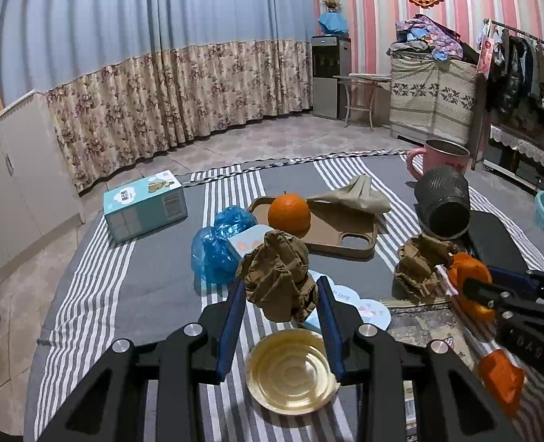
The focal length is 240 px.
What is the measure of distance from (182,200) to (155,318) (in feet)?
0.52

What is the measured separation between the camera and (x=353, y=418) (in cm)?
10.9

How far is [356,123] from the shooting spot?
2.40m

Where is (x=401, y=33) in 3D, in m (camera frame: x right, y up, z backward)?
(1.135, 1.677, -1.459)

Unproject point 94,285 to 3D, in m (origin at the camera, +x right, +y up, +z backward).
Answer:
(-0.192, -0.068, -0.206)

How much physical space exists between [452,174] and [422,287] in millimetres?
161

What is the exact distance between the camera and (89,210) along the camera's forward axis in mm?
1359

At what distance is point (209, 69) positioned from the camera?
6.376 ft

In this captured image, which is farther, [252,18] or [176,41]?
[252,18]

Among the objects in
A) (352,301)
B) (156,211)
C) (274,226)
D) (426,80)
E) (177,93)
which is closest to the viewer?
(352,301)

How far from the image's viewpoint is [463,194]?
0.21 m

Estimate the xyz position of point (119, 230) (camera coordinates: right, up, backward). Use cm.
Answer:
(-18.8, -1.1, -25.8)

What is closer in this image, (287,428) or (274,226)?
(287,428)

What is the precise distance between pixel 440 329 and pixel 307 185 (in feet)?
0.84

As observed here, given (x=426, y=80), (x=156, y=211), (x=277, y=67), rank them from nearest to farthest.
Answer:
(x=156, y=211), (x=426, y=80), (x=277, y=67)

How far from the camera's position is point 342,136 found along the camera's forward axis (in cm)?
204.9

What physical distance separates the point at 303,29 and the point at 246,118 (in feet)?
4.46

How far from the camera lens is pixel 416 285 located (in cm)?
16.8

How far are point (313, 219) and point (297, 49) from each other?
113.78 inches

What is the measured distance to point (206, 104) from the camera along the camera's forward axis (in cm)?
211.7

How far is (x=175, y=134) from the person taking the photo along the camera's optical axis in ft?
6.68

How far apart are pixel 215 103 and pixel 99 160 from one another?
4.002ft

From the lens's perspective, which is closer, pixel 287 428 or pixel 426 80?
pixel 287 428
